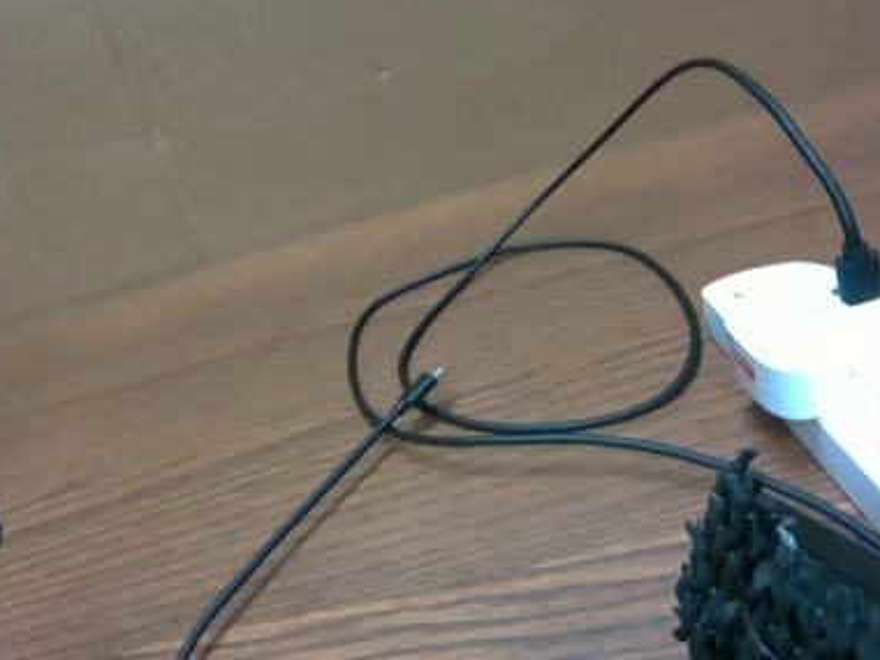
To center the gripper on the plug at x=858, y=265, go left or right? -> Right, as far as I can tell.
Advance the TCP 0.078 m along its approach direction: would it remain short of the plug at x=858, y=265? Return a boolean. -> True
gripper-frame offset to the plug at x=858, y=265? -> Shift 0.189 m to the right, 0.050 m down and 0.174 m forward.
